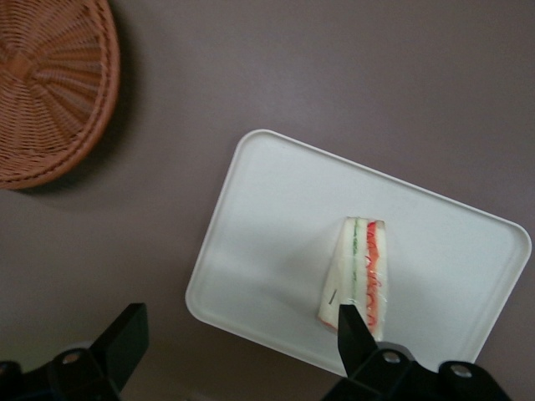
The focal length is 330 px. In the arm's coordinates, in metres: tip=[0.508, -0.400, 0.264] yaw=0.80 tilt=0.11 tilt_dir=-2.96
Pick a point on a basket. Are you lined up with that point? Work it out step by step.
Basket: at (58, 43)
Going straight down, the gripper lands at: (277, 226)
Offset right in the image: about -0.263 m
Offset up in the image: about 0.226 m
Image right, in the arm's axes = (cos(yaw), sin(yaw)) = (cos(0.80), sin(0.80)) = (0.697, 0.717)
Image up, in the arm's axes = (-sin(yaw), cos(yaw)) = (-0.717, 0.697)
Move = offset right * image right + offset up * image up = -0.263 * (0.697, 0.717) + 0.226 * (-0.717, 0.697) = (-0.345, -0.031) m
New position = tip + move = (0.508, -0.400) + (-0.345, -0.031) = (0.163, -0.431) m
Length of the move = sqrt((-0.345)^2 + (-0.031)^2) = 0.346 m
Lined up (within 0.02 m)? 0.346 >= 0.02, so no
